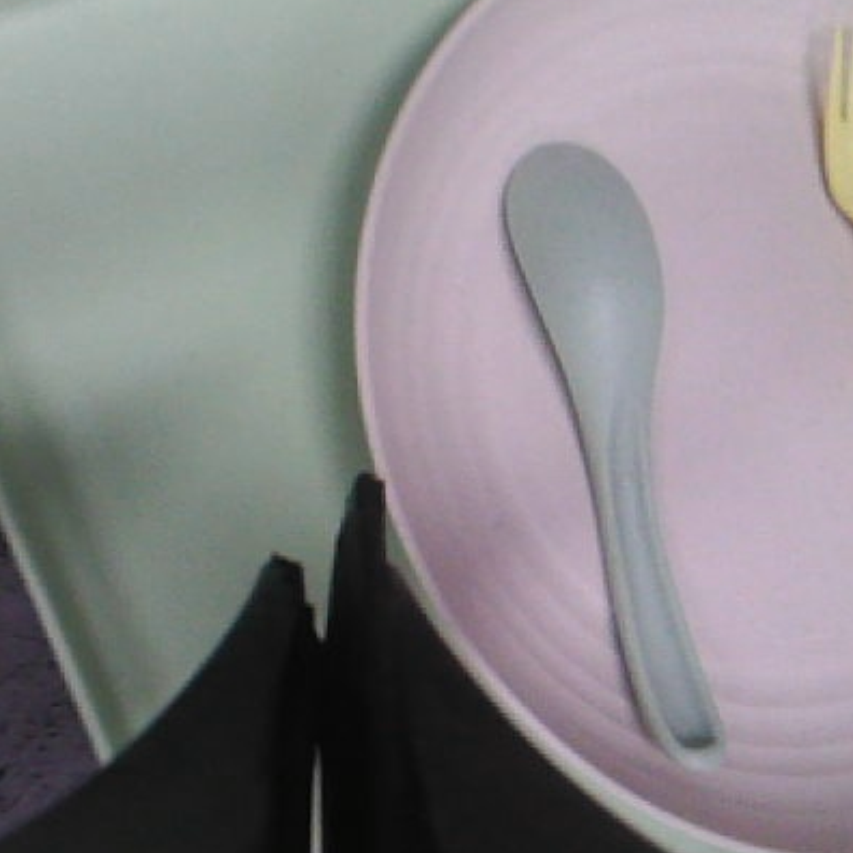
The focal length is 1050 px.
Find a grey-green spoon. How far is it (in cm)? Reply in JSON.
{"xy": [571, 212], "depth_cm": 25.3}
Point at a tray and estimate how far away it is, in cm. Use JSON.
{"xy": [113, 136], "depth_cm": 25.0}
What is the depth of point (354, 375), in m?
0.253
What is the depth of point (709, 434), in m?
0.266
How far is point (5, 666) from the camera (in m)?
0.230
